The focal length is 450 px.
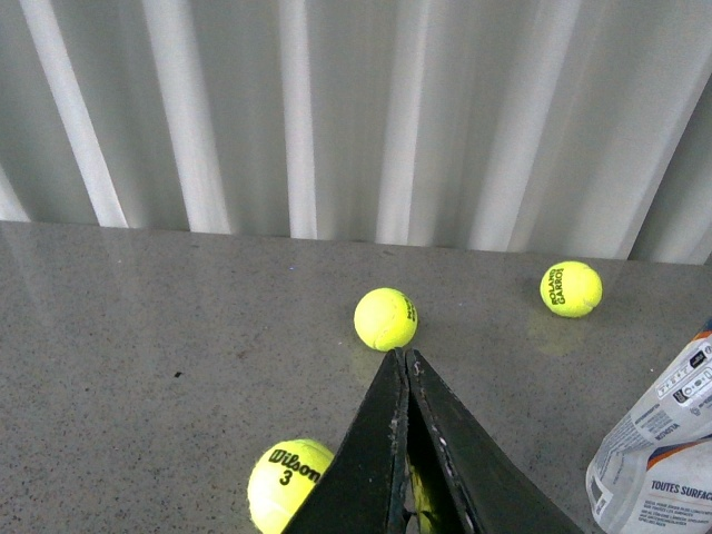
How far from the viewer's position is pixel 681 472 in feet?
0.935

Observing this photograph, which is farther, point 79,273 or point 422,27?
point 79,273

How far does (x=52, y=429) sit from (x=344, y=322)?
296 millimetres

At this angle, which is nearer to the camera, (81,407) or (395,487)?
(395,487)

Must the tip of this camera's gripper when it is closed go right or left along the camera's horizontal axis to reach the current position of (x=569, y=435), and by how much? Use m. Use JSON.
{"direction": "right", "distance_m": 0.189}

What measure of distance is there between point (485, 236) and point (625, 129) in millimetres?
228

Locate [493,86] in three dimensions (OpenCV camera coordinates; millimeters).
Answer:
(175, -238, 561)

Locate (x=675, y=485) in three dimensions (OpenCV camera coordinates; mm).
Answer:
(210, 139, 289)

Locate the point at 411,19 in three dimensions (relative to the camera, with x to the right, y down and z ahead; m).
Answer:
(0.063, -0.291, 0.504)

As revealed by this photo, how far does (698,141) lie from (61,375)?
80.6 cm

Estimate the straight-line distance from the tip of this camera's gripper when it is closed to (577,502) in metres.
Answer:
0.345

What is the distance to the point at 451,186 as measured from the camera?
0.641 metres

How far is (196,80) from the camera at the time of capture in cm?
54.1

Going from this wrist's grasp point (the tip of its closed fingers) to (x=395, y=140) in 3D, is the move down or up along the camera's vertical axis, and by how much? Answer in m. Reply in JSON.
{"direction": "up", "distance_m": 0.197}

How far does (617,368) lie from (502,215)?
0.258 m

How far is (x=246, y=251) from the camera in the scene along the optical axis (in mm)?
635

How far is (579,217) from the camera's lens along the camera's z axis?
0.670 metres

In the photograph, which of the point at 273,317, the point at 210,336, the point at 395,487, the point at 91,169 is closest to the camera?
the point at 395,487

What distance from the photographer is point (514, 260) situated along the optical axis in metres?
0.663

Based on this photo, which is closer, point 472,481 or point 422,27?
point 472,481

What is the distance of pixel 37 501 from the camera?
330mm

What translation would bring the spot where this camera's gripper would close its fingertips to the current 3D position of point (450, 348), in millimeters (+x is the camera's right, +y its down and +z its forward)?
(96, 63, 393)

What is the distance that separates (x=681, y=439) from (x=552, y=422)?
170 mm

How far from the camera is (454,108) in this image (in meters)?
0.572

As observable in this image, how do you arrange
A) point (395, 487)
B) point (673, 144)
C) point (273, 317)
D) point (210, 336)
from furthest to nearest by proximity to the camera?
1. point (673, 144)
2. point (273, 317)
3. point (210, 336)
4. point (395, 487)

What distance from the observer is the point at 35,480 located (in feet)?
1.126

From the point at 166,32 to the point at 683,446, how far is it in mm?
621
